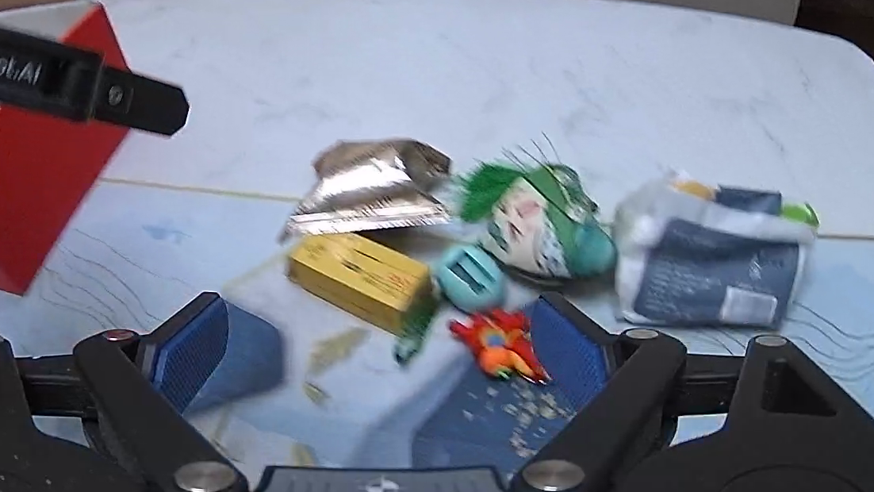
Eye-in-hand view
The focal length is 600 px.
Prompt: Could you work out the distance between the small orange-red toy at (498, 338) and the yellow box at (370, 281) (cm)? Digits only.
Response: 7.1

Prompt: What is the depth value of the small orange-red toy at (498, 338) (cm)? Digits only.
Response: 28.2

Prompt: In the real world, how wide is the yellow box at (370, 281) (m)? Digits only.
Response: 0.040

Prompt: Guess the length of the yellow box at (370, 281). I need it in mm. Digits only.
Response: 80

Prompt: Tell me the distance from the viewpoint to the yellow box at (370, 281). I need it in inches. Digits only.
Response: 11.7

